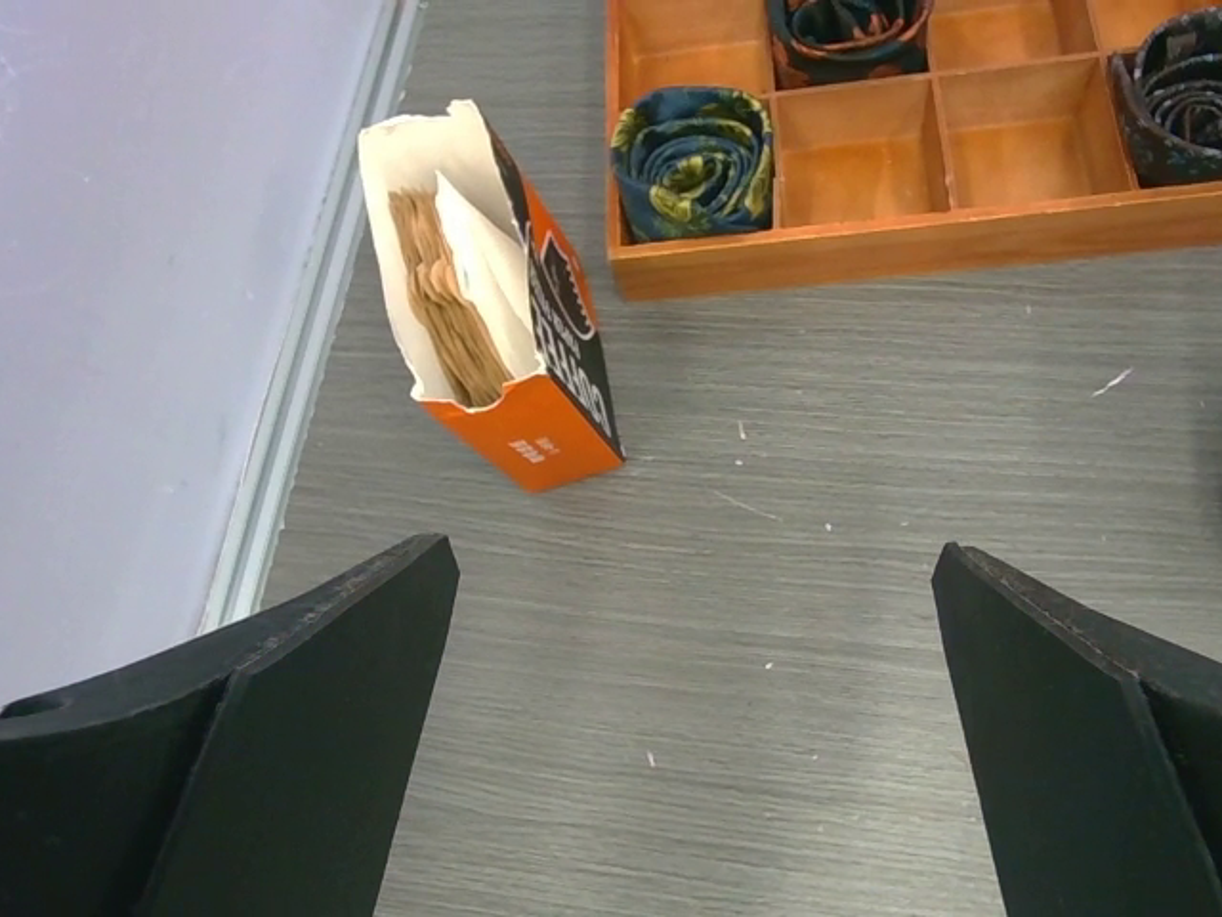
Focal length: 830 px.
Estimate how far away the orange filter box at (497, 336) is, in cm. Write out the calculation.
True span ≈ 17.4 cm
Endpoints: (438, 117), (539, 490)
Span in pixels = √((539 - 438)² + (490 - 117)²) = 386 px
Distance from the camera = focal length · true span / span in pixels = 830 · 17.4 / 386 = 37.4 cm
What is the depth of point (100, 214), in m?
0.395
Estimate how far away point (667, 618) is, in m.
0.402
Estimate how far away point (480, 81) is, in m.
0.520
